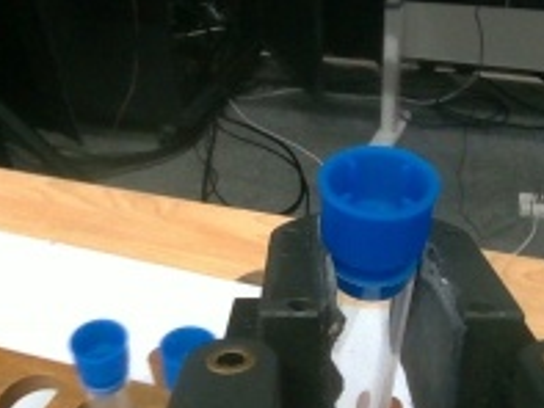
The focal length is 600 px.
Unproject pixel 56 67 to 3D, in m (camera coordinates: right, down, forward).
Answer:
(-0.542, -0.344, 1.570)

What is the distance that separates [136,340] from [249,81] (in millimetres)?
1904

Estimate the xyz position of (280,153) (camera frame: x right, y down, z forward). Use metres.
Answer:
(0.027, -0.148, 1.771)

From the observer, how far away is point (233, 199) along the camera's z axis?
1.60 meters

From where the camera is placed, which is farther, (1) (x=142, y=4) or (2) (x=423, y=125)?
(2) (x=423, y=125)

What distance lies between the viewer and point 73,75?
5.254 feet

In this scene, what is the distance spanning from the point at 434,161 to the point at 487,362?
1661mm

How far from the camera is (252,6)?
6.818 feet

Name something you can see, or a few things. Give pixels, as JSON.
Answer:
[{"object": "clear test tube", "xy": [365, 362]}]

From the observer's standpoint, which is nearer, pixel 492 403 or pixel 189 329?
pixel 492 403

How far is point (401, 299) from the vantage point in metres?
0.08

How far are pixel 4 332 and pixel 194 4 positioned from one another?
1.72m

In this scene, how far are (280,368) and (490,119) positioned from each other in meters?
1.91

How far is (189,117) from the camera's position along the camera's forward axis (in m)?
1.80

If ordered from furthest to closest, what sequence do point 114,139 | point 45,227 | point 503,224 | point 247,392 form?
point 114,139 > point 503,224 > point 45,227 > point 247,392

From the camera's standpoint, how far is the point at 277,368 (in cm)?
6.6

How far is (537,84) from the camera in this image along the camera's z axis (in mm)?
2024

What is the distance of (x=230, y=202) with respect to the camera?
159.0 centimetres
